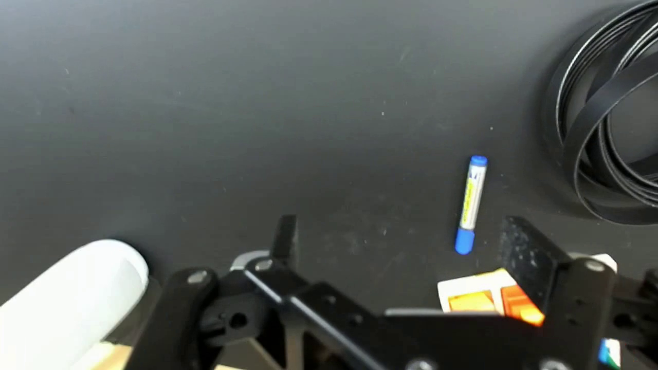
Now find how far the spot at pixel (3, 254) is from the spot at pixel (242, 63). Use cm. ~50.4 cm
Work out how far the spot at pixel (380, 183) is from the camera's viewpoint. Use cm. ~46.5 cm
Measure the spot at pixel (488, 285) to the spot at pixel (380, 183), straight line. Use cm. ~19.8 cm
i need the depth for the spot at pixel (85, 202)
Use cm. ~52.7 cm
Find how much deeper the spot at pixel (3, 254) is than the spot at pixel (89, 100) in this image. Use cm. ~12.7 cm
